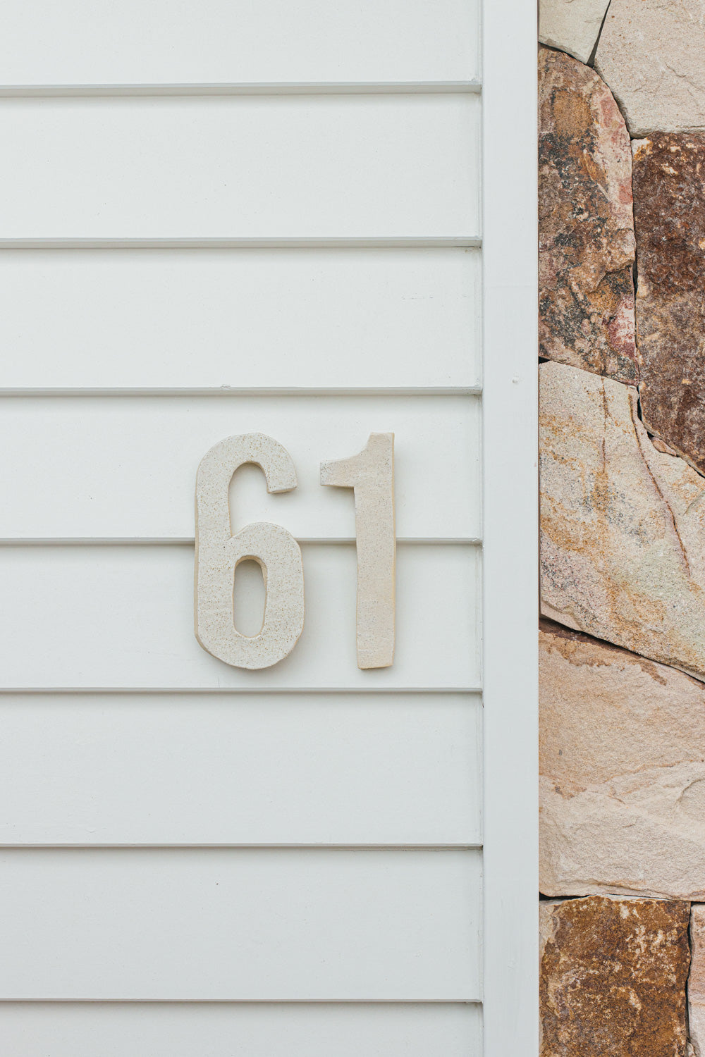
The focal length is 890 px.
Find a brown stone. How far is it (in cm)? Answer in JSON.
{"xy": [584, 222], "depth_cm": 91.5}
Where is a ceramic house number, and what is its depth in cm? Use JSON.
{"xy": [287, 552], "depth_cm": 82.0}
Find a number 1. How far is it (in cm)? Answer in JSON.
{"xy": [371, 543], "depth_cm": 81.6}
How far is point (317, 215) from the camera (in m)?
0.831
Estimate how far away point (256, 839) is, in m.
0.825
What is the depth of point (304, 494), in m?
0.838
